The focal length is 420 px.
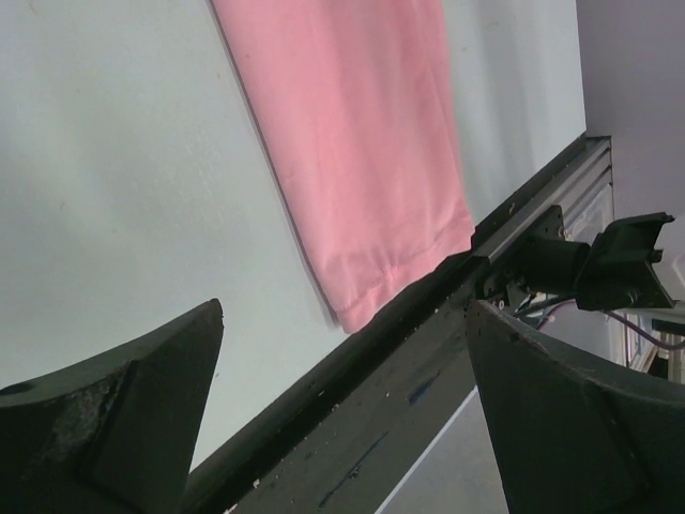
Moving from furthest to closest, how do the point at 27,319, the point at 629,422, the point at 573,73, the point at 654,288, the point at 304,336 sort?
the point at 573,73, the point at 654,288, the point at 304,336, the point at 27,319, the point at 629,422

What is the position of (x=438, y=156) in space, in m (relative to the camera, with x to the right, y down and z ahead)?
(0.077, -0.086, 0.347)

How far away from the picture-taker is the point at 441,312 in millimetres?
400

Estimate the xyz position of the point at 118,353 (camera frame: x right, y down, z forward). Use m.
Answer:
(-0.053, 0.022, 0.096)

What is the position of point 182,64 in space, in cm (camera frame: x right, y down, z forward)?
(-8.7, -10.4, 22.1)

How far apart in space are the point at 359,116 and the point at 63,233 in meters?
0.198

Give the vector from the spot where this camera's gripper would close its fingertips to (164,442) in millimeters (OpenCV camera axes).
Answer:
(-43, 27, -47)

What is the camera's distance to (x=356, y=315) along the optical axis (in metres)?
0.303

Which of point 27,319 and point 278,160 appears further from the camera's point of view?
point 278,160

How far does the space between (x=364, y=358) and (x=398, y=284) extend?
70mm

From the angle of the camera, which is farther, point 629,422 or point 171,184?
point 171,184

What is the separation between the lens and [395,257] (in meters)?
0.327

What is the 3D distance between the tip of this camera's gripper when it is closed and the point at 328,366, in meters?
0.181

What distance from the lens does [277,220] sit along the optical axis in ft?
0.888

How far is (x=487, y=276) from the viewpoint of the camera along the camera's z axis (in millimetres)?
437

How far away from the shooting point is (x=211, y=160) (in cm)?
23.7

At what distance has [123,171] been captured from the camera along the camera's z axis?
0.208 metres

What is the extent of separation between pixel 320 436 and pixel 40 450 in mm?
273

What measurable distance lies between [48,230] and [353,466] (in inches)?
10.79

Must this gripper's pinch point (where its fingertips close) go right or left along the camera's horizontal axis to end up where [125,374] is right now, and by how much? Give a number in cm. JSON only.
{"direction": "left", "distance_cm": 4.3}

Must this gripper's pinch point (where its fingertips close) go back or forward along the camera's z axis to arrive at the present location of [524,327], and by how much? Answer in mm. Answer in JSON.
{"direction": "back", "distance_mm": 35}

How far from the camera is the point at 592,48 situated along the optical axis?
60.3cm

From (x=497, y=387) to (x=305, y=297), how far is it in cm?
18.8

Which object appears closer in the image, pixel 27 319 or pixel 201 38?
pixel 27 319

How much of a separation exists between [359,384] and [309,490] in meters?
0.085

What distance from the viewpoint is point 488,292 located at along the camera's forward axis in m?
0.439

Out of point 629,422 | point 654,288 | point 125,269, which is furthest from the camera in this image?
point 654,288
